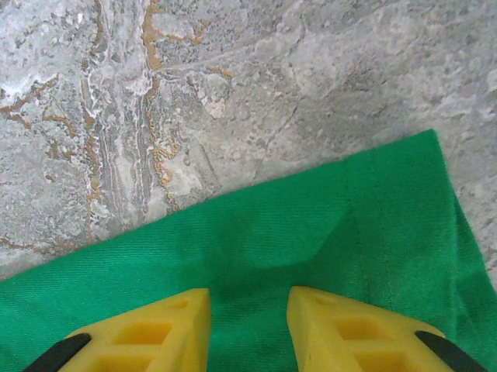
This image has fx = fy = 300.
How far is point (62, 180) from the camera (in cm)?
11.1
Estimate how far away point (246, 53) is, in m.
0.08
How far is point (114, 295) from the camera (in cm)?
11.0
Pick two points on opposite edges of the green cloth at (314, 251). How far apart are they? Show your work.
Physical size ≈ 13.1 cm
Edges: (74, 253), (478, 250)
Size in the image = √((478 − 74)² + (253 − 250)²) = 404 px
